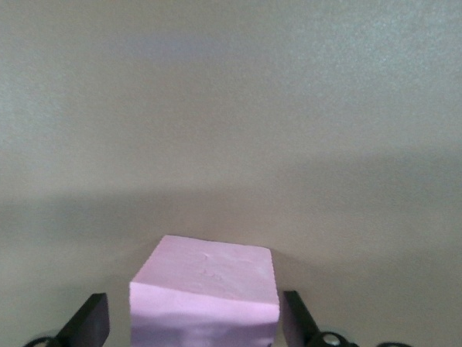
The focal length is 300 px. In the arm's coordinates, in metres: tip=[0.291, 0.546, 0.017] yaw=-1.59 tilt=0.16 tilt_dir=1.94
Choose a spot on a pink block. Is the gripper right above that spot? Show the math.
Pink block: pixel (204, 307)
Going straight down, the gripper lands at: (196, 296)
Gap right in the image ≈ 0.012 m
Gap up in the image ≈ 0.019 m (as if seen from straight overhead; perspective puts the point's pixel below the landing spot)
Image right, in the arm's axes = (cos(yaw), sin(yaw)) = (cos(-1.59), sin(-1.59)) = (-0.019, -1.000)
Image up, in the arm's axes = (-sin(yaw), cos(yaw)) = (1.000, -0.019)
Move = gap right × image right + gap up × image up = 0.012 × (-0.019, -1.000) + 0.019 × (1.000, -0.019) = (0.019, -0.012) m
Goal = tip + move = (0.291, 0.546) + (0.019, -0.012) = (0.310, 0.534) m
Length of the move = √(0.019² + (-0.012)²) = 0.022 m
Lined up (within 0.02 m)? 0.022 ≥ 0.02, so no
